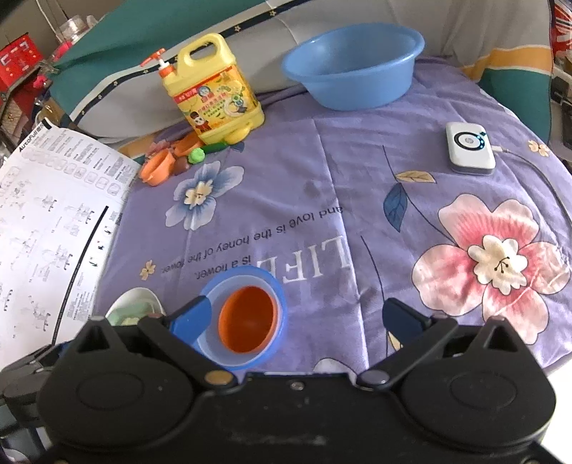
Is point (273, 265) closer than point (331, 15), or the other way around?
point (273, 265)

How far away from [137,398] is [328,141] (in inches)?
16.30

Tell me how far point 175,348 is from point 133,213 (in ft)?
1.907

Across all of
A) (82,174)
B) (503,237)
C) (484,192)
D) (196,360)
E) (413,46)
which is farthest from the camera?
(82,174)

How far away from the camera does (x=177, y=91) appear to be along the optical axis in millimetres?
430

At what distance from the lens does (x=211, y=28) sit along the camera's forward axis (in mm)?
459

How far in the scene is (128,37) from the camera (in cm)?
43.4

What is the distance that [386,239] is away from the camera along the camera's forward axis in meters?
0.268

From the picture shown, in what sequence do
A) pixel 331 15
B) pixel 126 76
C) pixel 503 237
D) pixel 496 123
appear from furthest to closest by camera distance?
pixel 126 76
pixel 331 15
pixel 496 123
pixel 503 237

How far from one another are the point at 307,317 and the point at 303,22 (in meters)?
0.601

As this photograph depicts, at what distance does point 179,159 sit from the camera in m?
0.535

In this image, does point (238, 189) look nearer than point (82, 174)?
Yes

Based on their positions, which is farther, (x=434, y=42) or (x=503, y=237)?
(x=434, y=42)

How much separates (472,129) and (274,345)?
14.48 inches

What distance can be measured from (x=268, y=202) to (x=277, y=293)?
6.59 inches

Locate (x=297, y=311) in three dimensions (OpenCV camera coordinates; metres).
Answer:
(0.001, 0.077, 0.261)

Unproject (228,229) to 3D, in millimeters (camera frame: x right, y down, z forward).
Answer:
(-97, -9, 371)

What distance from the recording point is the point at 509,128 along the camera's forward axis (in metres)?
0.284

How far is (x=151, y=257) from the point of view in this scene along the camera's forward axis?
0.412m

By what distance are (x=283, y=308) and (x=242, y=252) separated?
0.130 metres

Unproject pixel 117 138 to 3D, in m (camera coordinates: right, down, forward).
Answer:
(-0.537, -0.293, 0.628)

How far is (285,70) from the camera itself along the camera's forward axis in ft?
1.365

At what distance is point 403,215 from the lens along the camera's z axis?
0.904 ft
